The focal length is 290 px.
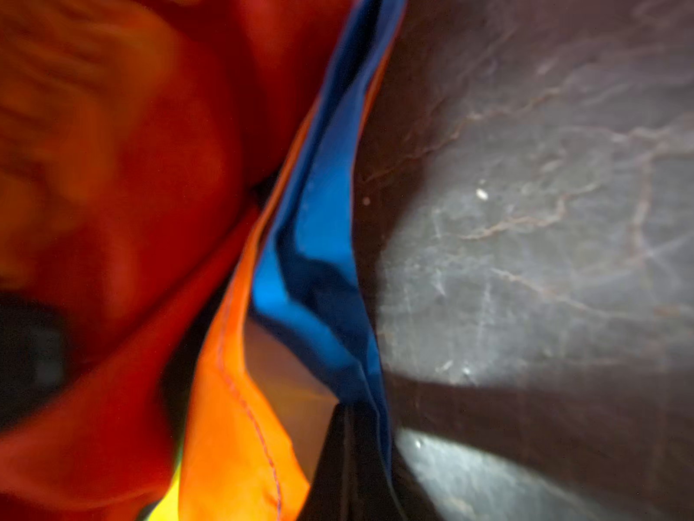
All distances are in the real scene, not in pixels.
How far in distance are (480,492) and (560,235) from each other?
0.194ft

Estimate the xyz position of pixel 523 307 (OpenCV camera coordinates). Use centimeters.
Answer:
(3.9, 1.0, 6.5)

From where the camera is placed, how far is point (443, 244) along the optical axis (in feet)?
0.26

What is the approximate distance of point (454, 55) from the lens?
77 millimetres

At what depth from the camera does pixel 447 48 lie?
79 millimetres

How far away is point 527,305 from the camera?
0.213ft

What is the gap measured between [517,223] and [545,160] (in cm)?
1.3

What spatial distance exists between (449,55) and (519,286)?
2.36 inches

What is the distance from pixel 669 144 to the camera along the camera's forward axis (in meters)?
0.05

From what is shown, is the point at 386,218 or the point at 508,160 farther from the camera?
the point at 386,218

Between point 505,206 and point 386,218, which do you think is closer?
point 505,206

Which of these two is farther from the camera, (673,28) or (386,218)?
(386,218)

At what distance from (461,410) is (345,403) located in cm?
3.5

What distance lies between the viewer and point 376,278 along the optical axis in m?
0.10

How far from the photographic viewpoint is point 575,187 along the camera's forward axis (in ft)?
0.19

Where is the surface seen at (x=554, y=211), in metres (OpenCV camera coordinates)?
(0.044, -0.010, 0.062)

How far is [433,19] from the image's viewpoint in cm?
8.2

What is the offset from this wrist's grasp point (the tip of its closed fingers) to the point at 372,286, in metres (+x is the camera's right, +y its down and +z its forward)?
(0.010, -0.040, 0.001)

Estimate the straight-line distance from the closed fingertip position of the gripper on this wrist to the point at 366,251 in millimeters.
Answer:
52

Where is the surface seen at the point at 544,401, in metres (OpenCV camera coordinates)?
(0.042, 0.028, 0.063)

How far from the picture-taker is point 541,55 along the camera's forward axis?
2.48 inches
